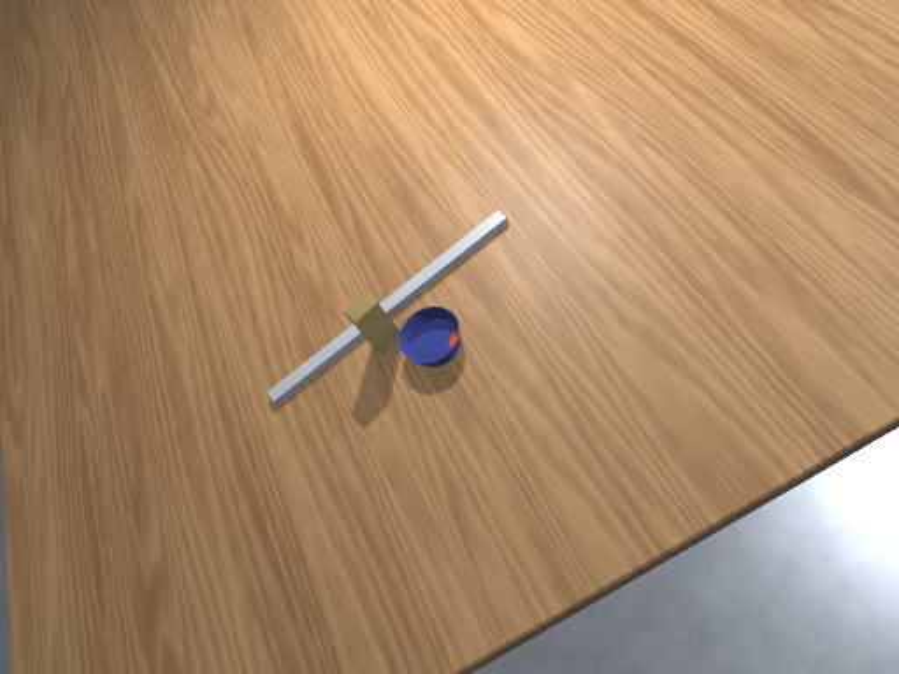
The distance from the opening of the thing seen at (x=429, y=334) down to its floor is 15 mm.
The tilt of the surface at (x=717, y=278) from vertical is 90°.
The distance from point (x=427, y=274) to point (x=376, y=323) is 80 mm.
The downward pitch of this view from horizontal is 57°.
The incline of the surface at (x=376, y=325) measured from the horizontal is 90°.
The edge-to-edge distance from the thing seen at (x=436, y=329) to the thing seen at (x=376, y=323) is 7 mm.
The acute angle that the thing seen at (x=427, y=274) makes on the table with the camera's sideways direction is 35°.
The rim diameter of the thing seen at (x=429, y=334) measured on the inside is 55 mm.
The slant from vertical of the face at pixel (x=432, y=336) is 90°.
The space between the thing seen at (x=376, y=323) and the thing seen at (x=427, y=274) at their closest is 10 mm.
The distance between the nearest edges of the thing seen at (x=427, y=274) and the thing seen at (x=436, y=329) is 30 mm.
